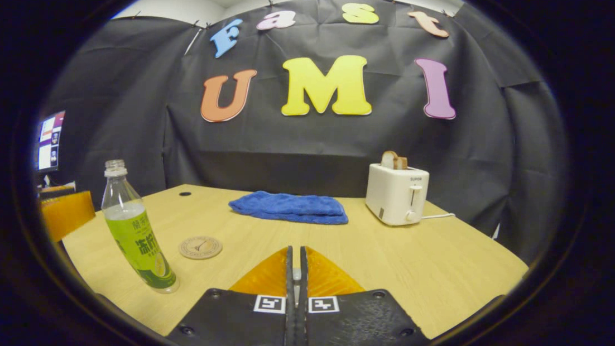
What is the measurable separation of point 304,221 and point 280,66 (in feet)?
2.40

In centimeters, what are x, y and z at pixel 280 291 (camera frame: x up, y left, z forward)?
(-7.4, 1.4, 7.7)

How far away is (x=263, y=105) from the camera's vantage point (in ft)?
2.28

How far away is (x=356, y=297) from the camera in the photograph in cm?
6.4

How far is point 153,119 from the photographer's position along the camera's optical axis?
2.203 feet

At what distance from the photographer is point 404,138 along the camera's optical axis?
0.58 meters

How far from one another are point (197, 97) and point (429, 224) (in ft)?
3.93

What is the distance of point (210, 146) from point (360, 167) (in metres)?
0.68

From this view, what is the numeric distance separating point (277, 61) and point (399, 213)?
2.734 feet

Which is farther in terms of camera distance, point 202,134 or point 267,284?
point 202,134

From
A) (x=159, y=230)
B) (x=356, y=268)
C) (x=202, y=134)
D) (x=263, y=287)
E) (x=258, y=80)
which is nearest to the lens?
(x=263, y=287)

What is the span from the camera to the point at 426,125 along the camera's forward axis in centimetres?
54.2

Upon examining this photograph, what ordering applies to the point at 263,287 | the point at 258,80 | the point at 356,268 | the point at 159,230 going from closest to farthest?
the point at 263,287 < the point at 356,268 < the point at 159,230 < the point at 258,80

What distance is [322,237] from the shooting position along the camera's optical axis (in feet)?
1.28

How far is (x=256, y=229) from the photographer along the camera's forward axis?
1.337 feet

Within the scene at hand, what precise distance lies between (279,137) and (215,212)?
1.333ft

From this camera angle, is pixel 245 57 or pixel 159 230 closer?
pixel 159 230

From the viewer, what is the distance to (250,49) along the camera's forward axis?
26.68 inches

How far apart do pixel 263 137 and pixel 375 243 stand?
0.60 metres

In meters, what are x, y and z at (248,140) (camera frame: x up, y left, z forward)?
(0.158, 0.253, 0.716)

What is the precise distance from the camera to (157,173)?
29.22 inches

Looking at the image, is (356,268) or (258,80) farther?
(258,80)

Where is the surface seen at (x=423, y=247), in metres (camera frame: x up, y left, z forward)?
(-0.186, -0.258, 0.297)
